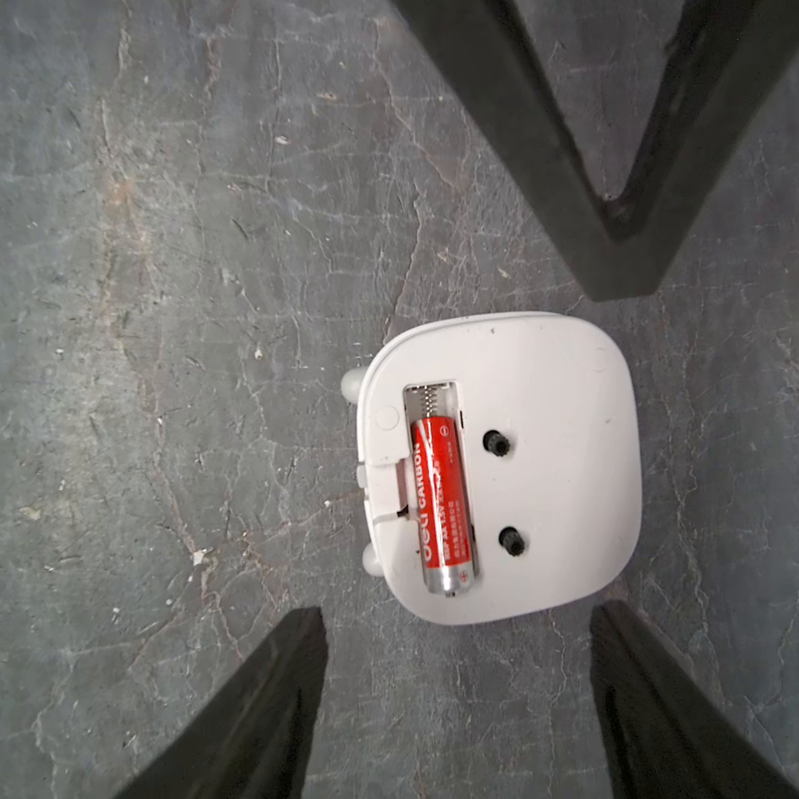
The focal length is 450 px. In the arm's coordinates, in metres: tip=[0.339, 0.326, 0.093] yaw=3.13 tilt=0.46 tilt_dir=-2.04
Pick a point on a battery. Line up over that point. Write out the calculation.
Battery: at (446, 544)
Where the gripper would land: (429, 556)
Offset right in the picture ≈ 0.005 m
Offset up in the picture ≈ 0.004 m
Picture right, in the arm's axes = (cos(yaw), sin(yaw)) = (cos(3.13), sin(3.13)) = (-1.000, 0.012)
Picture up, in the arm's axes = (-sin(yaw), cos(yaw)) = (-0.012, -1.000)
Move = offset right · picture right + offset up · picture up = 0.005 · (-1.000, 0.012) + 0.004 · (-0.012, -1.000) = (-0.005, -0.004) m
Target = tip + move = (0.339, 0.326) + (-0.005, -0.004) = (0.334, 0.322) m
Length of the move = √((-0.005)² + (-0.004)²) = 0.006 m
Lined up to begin with (within 0.02 m)? 0.006 < 0.02, so yes
